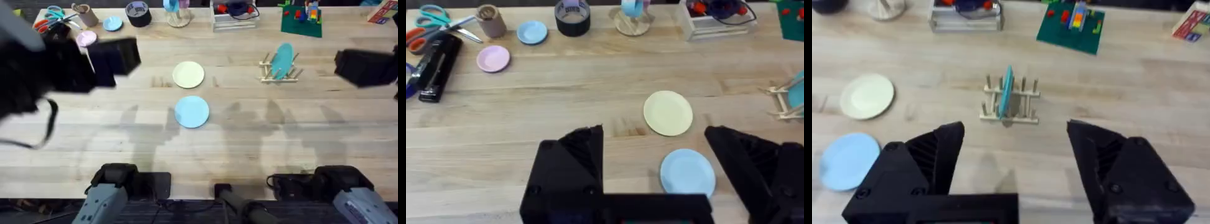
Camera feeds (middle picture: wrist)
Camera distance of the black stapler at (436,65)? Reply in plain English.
The camera depth at the black stapler at (436,65) is 52.5 cm.
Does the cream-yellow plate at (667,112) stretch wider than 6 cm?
Yes
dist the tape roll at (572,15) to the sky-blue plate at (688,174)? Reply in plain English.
The tape roll at (572,15) and the sky-blue plate at (688,174) sit about 50.8 cm from each other.
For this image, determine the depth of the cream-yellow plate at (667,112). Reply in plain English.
Seen from the camera, the cream-yellow plate at (667,112) lies at a depth of 53.5 cm.
